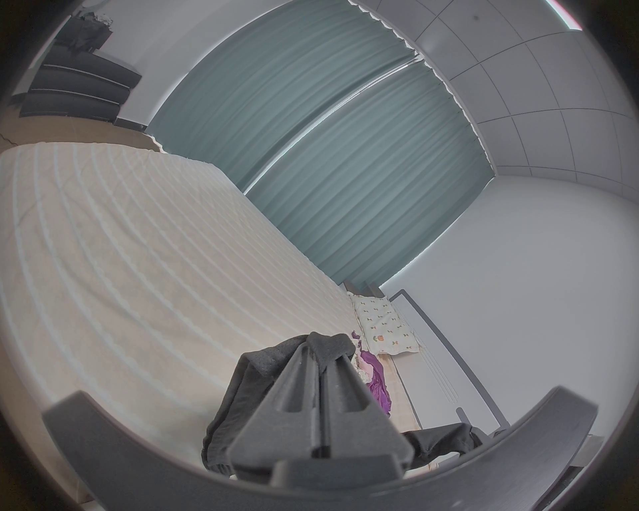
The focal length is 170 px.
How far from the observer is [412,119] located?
1362 millimetres

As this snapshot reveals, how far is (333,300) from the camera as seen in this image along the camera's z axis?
1.215 m

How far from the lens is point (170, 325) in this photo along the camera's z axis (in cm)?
27.1

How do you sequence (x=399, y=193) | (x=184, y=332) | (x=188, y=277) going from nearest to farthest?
(x=184, y=332), (x=188, y=277), (x=399, y=193)

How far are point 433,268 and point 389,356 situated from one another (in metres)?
0.970

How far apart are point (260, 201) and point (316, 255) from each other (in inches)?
31.19

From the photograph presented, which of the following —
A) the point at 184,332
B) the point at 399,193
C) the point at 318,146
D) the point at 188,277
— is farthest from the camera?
the point at 399,193

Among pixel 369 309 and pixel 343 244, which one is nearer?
pixel 369 309

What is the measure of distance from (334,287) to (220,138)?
1.800 meters

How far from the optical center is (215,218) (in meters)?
0.703

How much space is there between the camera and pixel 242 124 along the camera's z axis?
4.334 ft

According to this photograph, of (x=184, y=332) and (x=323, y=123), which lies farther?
(x=323, y=123)

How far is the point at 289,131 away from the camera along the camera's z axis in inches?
54.48

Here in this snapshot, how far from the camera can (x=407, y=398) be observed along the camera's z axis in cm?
85.0

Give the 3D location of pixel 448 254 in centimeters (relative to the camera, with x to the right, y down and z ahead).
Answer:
(133.1, -1.5, 152.1)

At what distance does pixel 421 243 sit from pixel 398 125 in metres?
1.320

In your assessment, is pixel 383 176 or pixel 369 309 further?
pixel 383 176

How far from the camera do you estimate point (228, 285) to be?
0.506 metres

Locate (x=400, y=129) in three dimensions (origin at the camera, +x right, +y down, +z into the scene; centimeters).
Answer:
(81.9, -127.4, 140.2)

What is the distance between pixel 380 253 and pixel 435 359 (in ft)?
3.927

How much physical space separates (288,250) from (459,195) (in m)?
2.067

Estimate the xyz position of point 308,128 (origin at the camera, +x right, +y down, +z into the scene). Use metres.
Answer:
(-0.101, -1.179, 1.378)

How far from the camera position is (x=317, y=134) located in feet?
4.624
